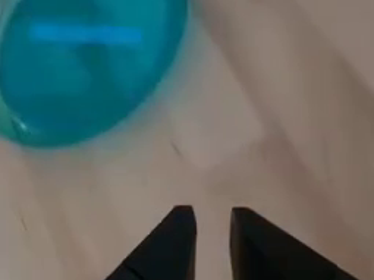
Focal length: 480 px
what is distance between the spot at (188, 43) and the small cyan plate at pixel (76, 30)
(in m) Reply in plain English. Best guess: 0.081 m.
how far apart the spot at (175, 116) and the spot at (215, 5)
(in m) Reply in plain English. Best guess: 0.072 m.
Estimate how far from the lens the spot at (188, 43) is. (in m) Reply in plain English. About 0.280 m.
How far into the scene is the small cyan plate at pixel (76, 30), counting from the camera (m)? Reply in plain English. It's about 0.312 m away.
